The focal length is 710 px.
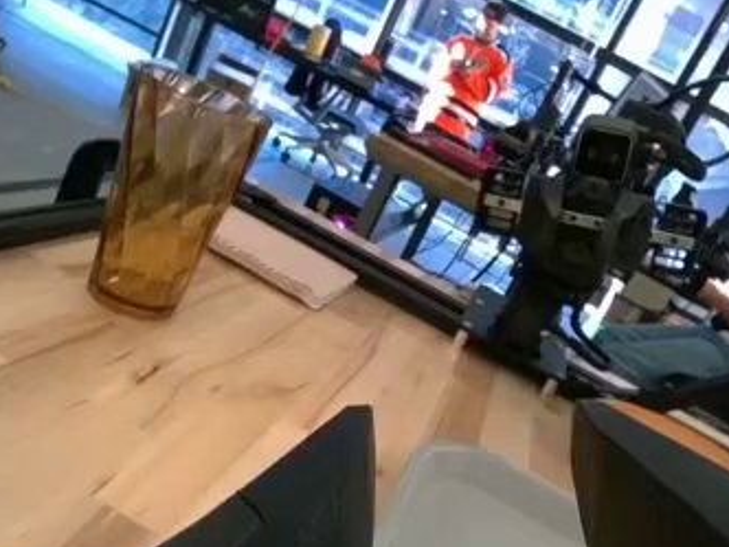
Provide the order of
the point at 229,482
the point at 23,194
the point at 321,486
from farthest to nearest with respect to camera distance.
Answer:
the point at 23,194, the point at 229,482, the point at 321,486

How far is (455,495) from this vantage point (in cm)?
46.5

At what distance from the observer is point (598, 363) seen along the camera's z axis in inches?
31.79

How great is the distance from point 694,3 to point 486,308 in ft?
15.291

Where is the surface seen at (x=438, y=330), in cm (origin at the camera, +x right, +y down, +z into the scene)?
(8.1, 6.3, 77.1)

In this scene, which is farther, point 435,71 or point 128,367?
point 435,71

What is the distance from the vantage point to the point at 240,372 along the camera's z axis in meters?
0.497

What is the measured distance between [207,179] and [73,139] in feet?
12.136

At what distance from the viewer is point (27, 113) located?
3.878m

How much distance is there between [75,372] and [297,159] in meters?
4.543

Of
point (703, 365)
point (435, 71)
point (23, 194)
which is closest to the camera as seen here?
point (703, 365)

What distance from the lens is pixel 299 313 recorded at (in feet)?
2.119

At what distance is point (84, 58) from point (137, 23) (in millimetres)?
624

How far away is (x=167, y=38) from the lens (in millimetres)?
5080

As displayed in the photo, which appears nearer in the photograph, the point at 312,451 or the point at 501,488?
the point at 312,451

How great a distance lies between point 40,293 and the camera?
478 millimetres

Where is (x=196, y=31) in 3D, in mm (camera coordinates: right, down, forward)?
(-1135, -1639, 5004)

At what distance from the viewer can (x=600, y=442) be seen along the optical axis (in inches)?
3.53

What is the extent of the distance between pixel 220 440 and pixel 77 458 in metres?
0.086

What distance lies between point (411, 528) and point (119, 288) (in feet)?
0.832

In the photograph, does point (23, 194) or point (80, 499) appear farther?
point (23, 194)

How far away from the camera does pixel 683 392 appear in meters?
0.722

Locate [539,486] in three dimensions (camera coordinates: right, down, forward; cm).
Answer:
(12.4, 15.1, 49.1)
